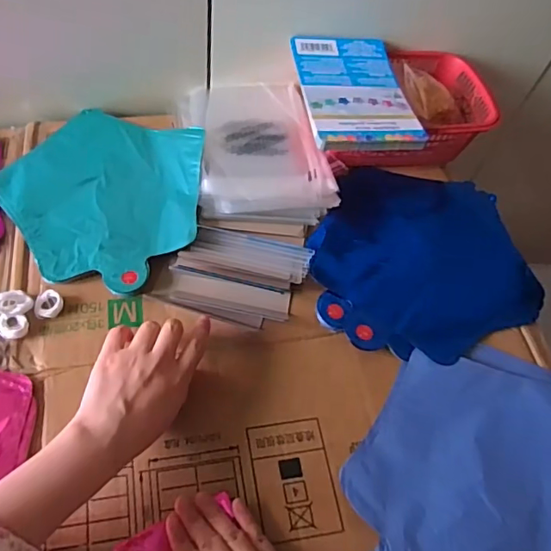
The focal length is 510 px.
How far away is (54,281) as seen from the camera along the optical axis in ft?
1.634

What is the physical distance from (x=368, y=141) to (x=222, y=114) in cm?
21.0

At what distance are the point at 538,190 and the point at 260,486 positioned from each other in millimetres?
1368

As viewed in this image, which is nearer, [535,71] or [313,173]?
[313,173]

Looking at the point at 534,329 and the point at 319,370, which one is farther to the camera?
the point at 534,329

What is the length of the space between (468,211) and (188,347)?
38.1 centimetres

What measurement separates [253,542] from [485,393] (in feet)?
0.830

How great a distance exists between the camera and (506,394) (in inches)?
19.96

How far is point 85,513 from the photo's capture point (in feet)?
1.351

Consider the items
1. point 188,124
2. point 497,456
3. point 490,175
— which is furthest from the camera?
point 490,175

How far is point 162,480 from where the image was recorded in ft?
1.416

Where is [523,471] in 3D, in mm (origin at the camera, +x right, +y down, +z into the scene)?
(213, 169, 478)

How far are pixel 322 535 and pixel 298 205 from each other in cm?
31.9

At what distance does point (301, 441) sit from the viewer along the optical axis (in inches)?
18.26

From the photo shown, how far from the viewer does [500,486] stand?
0.465 meters

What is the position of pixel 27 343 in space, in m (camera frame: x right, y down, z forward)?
(-0.234, 0.064, 0.467)

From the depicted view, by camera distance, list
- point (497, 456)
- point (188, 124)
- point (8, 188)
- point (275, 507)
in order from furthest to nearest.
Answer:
1. point (188, 124)
2. point (8, 188)
3. point (497, 456)
4. point (275, 507)

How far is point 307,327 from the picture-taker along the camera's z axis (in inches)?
20.22

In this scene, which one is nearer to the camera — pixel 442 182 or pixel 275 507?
pixel 275 507

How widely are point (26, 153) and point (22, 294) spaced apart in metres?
0.203

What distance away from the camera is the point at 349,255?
22.04 inches

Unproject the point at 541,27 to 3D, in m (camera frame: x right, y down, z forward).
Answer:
(0.346, -0.326, 0.693)

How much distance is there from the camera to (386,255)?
572 mm
